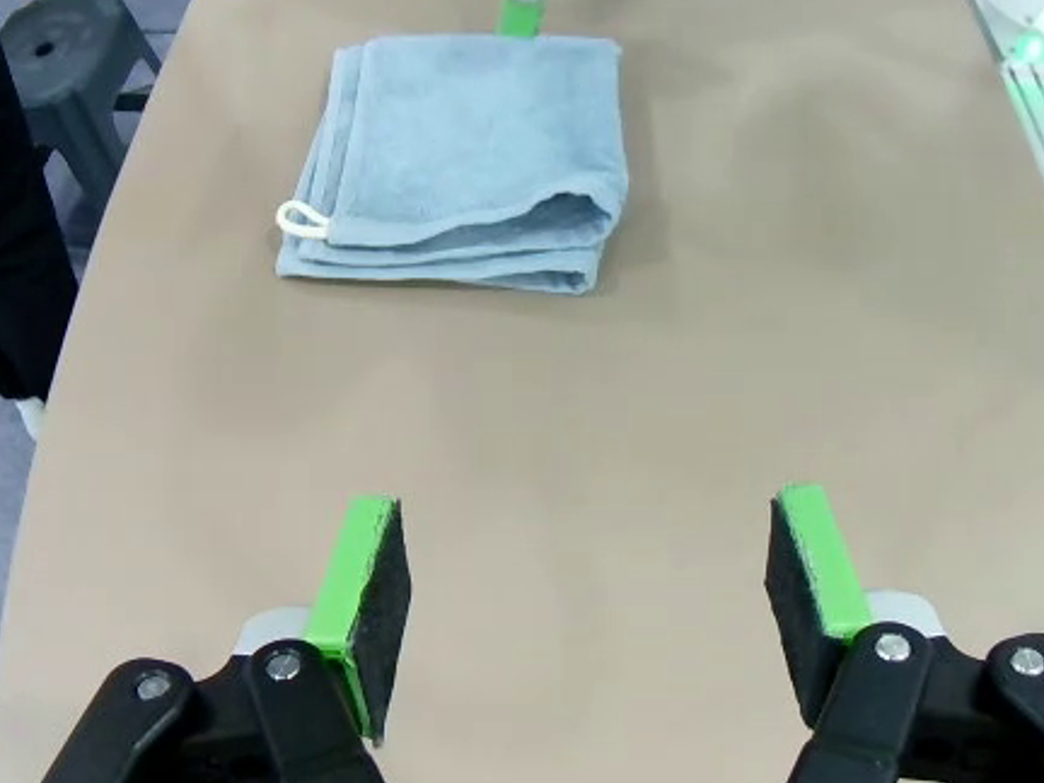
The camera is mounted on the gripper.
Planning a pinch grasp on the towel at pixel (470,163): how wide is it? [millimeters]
About 188 mm.
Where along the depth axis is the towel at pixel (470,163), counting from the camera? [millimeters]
About 505 mm.
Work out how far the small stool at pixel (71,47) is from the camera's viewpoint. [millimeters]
About 1219 mm.
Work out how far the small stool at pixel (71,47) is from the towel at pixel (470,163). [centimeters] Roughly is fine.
About 110 cm.
